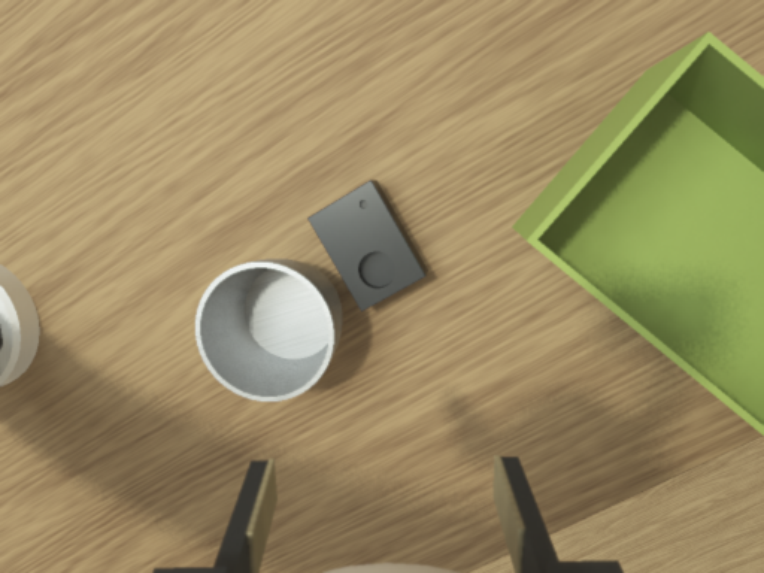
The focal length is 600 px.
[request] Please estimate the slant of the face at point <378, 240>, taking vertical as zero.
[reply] 90 degrees
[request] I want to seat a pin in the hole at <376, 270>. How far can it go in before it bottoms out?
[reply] 0.3 inches
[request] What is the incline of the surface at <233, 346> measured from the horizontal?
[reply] 83 degrees
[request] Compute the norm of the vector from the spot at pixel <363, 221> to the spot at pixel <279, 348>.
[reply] 3.9 inches
